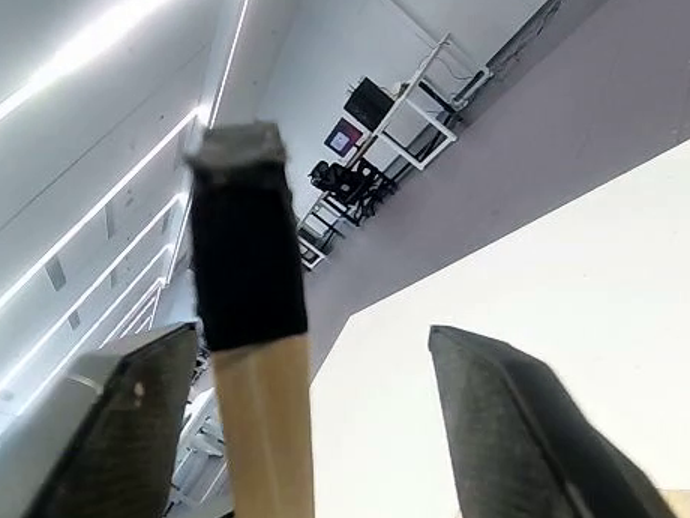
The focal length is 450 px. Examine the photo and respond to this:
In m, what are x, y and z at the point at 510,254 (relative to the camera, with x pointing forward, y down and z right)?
(0.500, -0.003, 0.176)

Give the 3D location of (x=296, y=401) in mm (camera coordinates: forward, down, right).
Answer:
(82, 26, -9)

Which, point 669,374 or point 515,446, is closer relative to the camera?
point 515,446

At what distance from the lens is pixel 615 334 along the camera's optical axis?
293 mm

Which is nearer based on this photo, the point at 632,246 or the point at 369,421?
the point at 632,246

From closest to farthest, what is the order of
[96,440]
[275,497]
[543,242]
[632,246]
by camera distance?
1. [96,440]
2. [275,497]
3. [632,246]
4. [543,242]

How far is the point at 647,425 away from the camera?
0.759 ft

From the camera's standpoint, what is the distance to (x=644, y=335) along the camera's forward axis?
0.28 metres

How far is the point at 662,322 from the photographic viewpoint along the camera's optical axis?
0.890 ft

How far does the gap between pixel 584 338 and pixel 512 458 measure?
0.931ft

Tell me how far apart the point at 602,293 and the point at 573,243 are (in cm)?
8.9

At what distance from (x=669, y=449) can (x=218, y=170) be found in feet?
0.80

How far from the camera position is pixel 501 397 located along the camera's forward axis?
6.9 cm

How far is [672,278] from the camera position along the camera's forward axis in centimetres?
28.9

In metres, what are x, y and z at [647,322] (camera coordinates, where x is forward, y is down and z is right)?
(0.280, 0.038, 0.179)

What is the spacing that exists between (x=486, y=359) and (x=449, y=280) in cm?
52.8

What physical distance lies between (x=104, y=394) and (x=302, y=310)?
0.113 feet

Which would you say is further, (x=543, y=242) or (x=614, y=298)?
(x=543, y=242)

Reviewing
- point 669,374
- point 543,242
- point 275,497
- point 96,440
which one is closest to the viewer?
point 96,440

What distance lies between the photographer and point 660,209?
0.35m

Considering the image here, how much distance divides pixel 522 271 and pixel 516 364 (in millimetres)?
403

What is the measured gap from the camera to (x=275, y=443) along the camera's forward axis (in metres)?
0.08

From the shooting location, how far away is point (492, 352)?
0.255 feet
